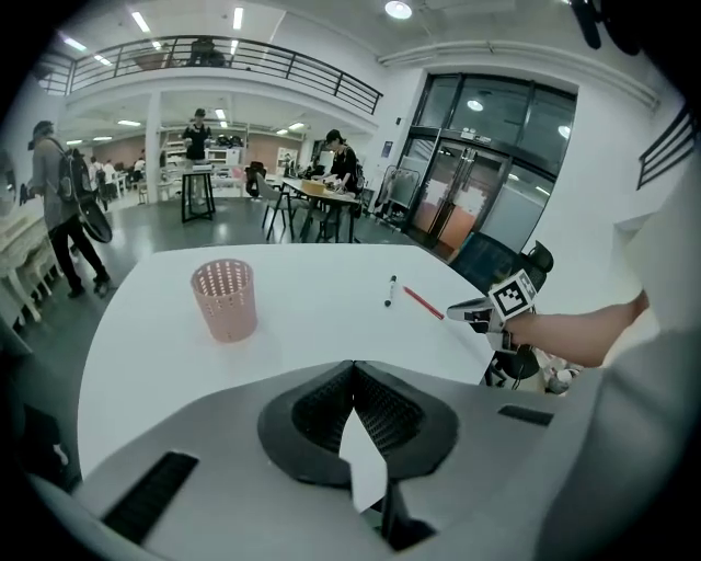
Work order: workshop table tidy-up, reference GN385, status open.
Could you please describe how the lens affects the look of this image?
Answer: Wide-angle distortion with dark corners
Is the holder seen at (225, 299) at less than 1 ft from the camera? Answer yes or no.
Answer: Yes
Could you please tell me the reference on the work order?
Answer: GN385
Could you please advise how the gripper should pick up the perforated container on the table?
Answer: Gently, by its rim
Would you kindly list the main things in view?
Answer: A white table with a pink perforated basket, a marker and a red pen-like item, with people, stools, other tables and glass doors behind.
